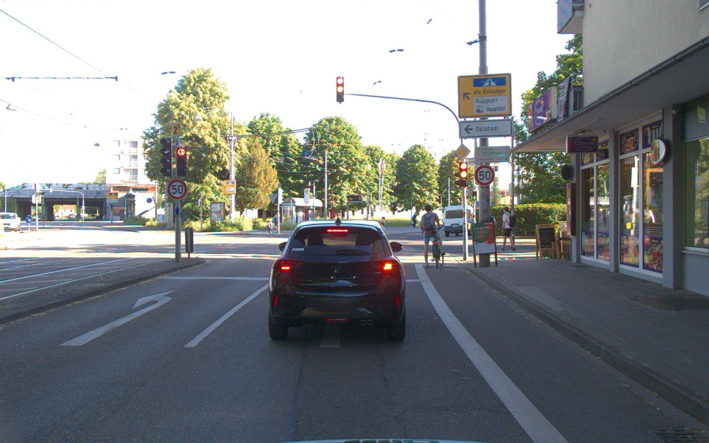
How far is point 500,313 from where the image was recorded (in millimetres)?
9396

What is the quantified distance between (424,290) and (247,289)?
11.9ft

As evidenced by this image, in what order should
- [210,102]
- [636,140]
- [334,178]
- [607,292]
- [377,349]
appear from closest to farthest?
[377,349]
[607,292]
[636,140]
[210,102]
[334,178]

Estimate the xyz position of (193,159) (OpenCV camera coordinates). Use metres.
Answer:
(-16.88, -5.59, 60.19)

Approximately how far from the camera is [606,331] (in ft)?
24.1

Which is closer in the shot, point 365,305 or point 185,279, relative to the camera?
point 365,305

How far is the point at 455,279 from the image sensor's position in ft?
47.4

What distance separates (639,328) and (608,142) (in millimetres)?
8167

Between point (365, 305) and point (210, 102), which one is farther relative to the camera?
point (210, 102)

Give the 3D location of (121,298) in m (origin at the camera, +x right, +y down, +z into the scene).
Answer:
(-4.33, 1.39, 10.81)

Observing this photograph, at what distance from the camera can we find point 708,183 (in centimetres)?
1063

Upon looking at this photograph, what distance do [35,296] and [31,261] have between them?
1070 centimetres

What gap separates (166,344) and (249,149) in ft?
192

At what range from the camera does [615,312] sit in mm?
8444

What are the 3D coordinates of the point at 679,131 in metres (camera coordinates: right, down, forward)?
(5.69, -1.47, 10.63)

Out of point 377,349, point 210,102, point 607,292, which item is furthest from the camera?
point 210,102

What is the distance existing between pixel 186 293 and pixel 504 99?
35.1 ft

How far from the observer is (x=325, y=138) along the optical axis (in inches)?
2912

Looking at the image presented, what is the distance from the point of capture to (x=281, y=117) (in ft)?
254

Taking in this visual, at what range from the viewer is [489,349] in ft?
23.0

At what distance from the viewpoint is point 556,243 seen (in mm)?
19120

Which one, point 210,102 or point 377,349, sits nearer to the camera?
point 377,349

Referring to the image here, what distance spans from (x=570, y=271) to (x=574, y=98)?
5751mm
